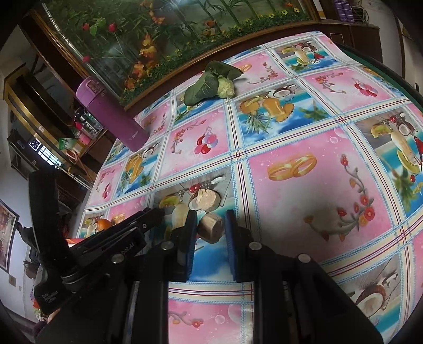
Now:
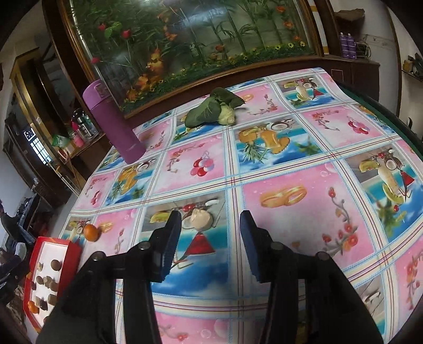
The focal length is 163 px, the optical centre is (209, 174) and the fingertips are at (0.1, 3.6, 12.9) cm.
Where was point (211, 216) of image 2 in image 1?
[218, 194]
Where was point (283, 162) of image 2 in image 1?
[289, 130]
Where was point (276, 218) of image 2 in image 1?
[285, 192]
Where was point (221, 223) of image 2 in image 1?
[229, 201]
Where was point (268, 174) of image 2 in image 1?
[274, 144]
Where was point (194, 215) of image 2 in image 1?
[200, 196]
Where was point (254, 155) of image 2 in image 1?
[258, 125]
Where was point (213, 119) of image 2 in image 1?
[212, 94]
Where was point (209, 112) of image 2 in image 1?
[207, 87]
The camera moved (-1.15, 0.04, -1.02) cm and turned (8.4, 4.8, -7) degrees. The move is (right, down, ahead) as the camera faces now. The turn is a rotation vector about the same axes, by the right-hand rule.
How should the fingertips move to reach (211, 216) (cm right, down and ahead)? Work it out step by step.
Match in image 1: (218, 194)
Lens distortion: small
Without the rotation = (218, 194) rotated by (-8.4, -4.8, 7) degrees = (200, 219)
Shift in x = 200 - 211 = -11 px
Pixels from centre = 200 - 209 = -9 px
Depth = (focal length · move right - pixels from centre · move ahead) / shift = (163 · (-1.15) - (-9) · (-1.02)) / (-11) = (-187.45 - 9.18) / (-11) = -196.63 / (-11) = 17.9 cm
Right of the camera = (x - centre x) · depth / focal length = (211 - 209) · 17.9 / 163 = 0.2 cm
Down from the camera = (y - centre y) · depth / focal length = (216 - 174) · 17.9 / 163 = 4.6 cm
Offset = (right, down, depth) - fingertips = (0.2, 4.6, 17.9) - (0.1, 3.6, 12.9) = (0.1, 1.0, 5.0) cm
Between the fingers? no
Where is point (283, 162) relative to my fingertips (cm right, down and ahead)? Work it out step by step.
Match in image 1: (289, 130)
Lens distortion: too large to triangulate
Estimated depth ≈ 19.9 cm
Right of the camera ≈ 9.8 cm
Down from the camera ≈ -1.6 cm
Offset = (right, down, depth) - fingertips = (9.8, -1.6, 19.9) - (0.1, 3.6, 12.9) = (9.7, -5.2, 7.0) cm
Between the fingers? no
